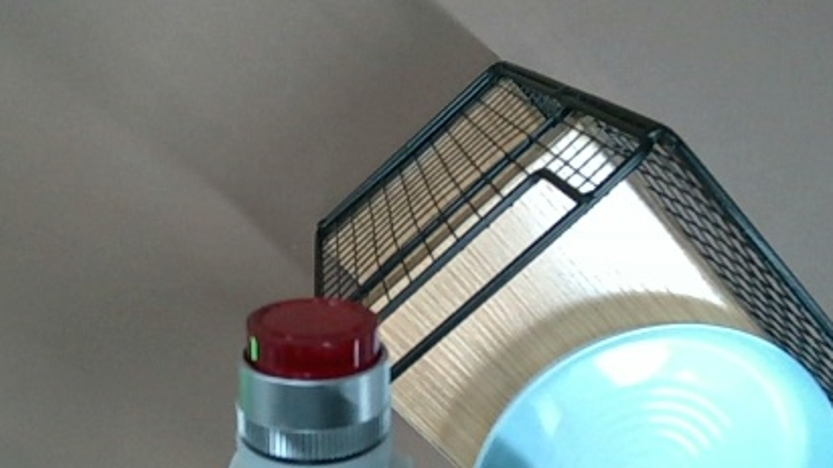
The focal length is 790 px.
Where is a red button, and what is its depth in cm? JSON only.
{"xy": [298, 337], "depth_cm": 13.1}
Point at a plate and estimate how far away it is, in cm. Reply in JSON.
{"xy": [675, 452], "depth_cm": 38.5}
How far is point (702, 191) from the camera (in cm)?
26.0
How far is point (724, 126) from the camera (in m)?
0.49
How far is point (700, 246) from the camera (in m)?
0.35
